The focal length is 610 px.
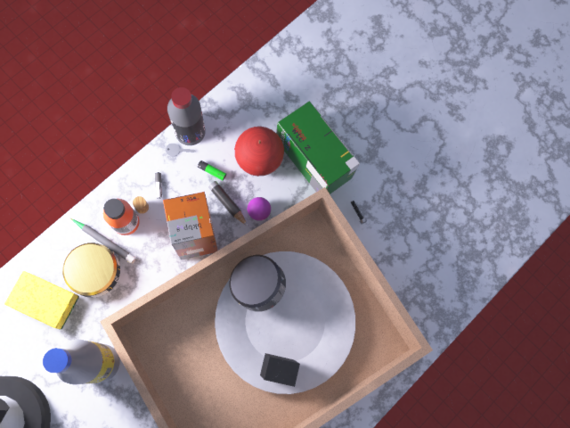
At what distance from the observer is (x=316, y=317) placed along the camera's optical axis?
3.263ft

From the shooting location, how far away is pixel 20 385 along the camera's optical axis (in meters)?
0.919

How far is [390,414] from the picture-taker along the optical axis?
1.722 metres

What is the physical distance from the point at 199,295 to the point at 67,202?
0.983 metres

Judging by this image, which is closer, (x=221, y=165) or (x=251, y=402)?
(x=251, y=402)

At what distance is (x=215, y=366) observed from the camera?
3.186 ft

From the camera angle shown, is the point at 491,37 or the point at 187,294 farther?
the point at 491,37

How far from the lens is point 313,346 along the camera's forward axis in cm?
98.3

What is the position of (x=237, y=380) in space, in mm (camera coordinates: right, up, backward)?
(-75, -262, -968)

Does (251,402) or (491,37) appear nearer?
(251,402)

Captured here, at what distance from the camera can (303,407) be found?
3.159ft

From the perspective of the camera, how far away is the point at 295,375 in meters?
0.912

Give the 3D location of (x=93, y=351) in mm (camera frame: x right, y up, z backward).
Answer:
(-259, -186, -831)

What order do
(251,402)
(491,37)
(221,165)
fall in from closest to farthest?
(251,402) → (221,165) → (491,37)

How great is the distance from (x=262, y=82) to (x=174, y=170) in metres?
0.225

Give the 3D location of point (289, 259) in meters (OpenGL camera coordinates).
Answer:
(0.008, -0.075, -1.006)

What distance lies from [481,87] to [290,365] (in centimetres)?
61.1

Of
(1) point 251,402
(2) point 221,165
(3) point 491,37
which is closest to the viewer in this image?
(1) point 251,402

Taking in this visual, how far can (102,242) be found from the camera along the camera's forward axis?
1002mm

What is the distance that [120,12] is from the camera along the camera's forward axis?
198.8cm

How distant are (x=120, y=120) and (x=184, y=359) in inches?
43.91

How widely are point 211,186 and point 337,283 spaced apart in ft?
0.870

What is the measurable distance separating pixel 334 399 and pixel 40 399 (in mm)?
447
